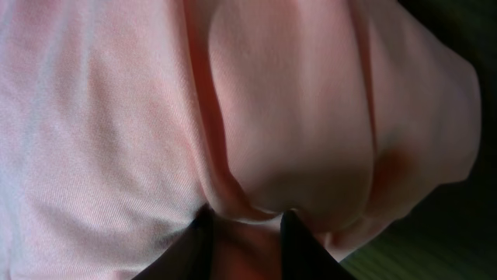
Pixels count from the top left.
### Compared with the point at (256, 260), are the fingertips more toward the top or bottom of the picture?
top

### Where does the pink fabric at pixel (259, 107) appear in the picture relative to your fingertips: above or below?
above

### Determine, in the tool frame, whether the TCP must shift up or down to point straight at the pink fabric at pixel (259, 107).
up

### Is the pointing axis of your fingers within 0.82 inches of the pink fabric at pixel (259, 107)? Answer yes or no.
no

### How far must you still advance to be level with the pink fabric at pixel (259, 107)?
about 0.4 inches

